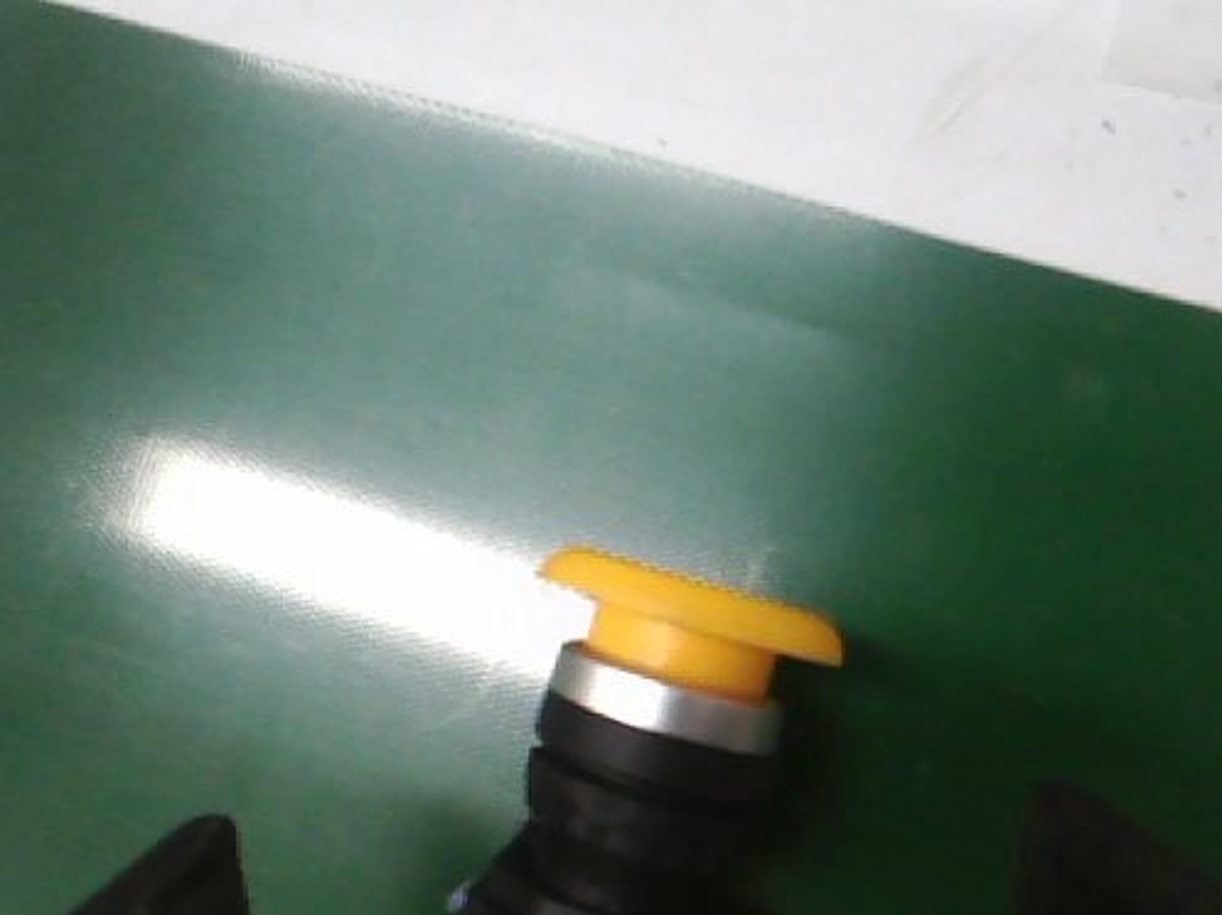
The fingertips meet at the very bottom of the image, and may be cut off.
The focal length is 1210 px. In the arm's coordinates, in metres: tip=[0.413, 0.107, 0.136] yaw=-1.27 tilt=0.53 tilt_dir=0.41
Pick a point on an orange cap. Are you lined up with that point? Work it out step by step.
Orange cap: pixel (692, 618)
Going straight down, the gripper lands at: (663, 874)
Gap right in the image ≈ 0.004 m
Gap up in the image ≈ 0.029 m
Image right, in the arm's axes = (cos(yaw), sin(yaw)) = (cos(-1.27), sin(-1.27)) = (0.296, -0.955)
Image up, in the arm's axes = (-sin(yaw), cos(yaw)) = (0.955, 0.296)
Move = gap right * image right + gap up * image up = 0.004 * (0.296, -0.955) + 0.029 * (0.955, 0.296) = (0.029, 0.005) m
Target = tip + move = (0.413, 0.107) + (0.029, 0.005) = (0.442, 0.112) m
Distance to move = sqrt(0.029^2 + 0.005^2) = 0.029 m
Lined up (within 0.02 m)? 0.029 >= 0.02, so no
